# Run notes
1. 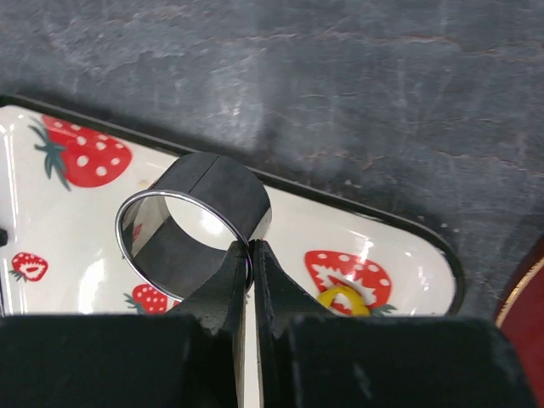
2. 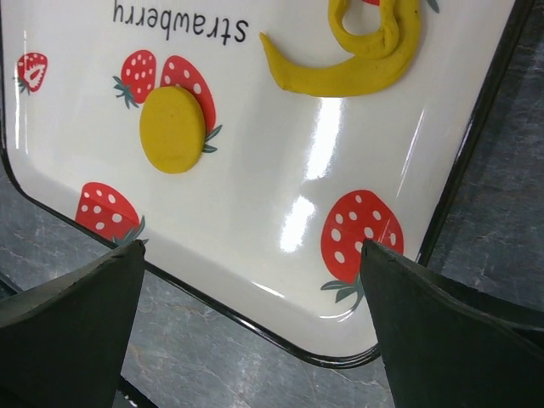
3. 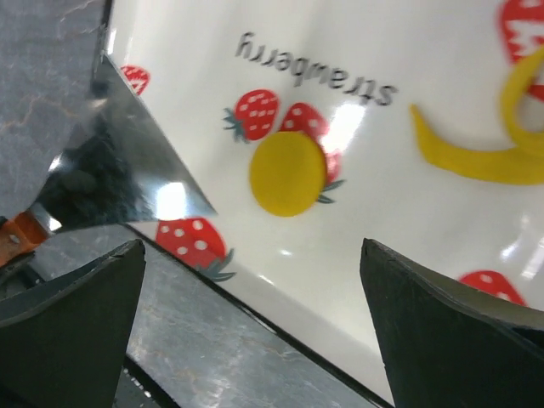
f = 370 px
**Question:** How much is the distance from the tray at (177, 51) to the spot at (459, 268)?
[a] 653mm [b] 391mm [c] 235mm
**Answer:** [c] 235mm

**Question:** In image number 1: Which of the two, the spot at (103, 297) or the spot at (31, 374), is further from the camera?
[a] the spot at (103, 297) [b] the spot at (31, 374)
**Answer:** [a] the spot at (103, 297)

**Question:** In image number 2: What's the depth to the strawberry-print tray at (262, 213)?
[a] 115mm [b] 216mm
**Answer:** [b] 216mm

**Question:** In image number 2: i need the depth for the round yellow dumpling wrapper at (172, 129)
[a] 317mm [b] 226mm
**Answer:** [b] 226mm

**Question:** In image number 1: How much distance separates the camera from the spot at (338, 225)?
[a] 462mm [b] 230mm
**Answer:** [b] 230mm

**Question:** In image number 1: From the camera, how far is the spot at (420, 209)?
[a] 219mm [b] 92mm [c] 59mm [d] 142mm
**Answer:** [a] 219mm

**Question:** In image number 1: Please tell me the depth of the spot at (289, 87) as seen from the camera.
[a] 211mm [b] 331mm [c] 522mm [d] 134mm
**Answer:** [a] 211mm

